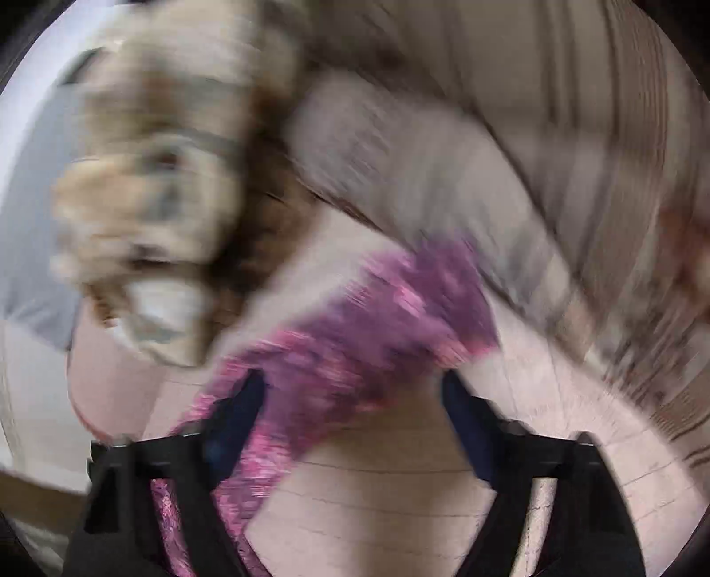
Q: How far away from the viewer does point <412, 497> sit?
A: about 0.180 m
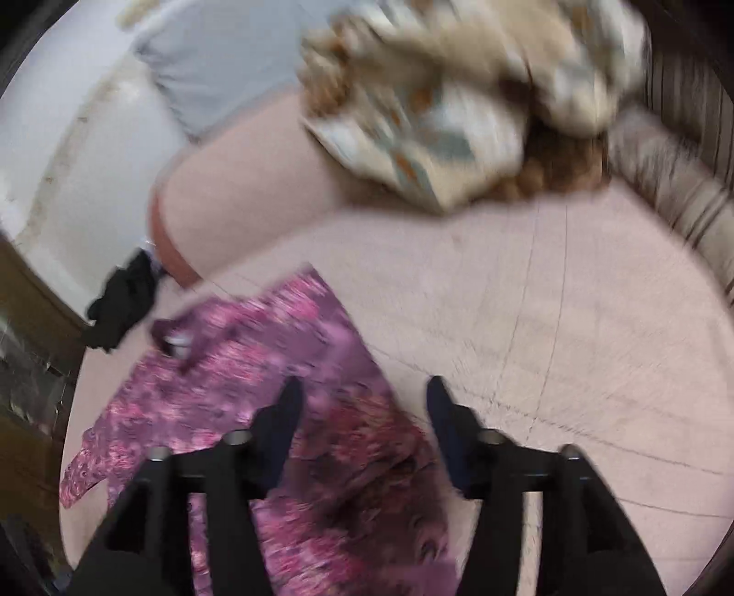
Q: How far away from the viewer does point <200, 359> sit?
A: about 0.314 m
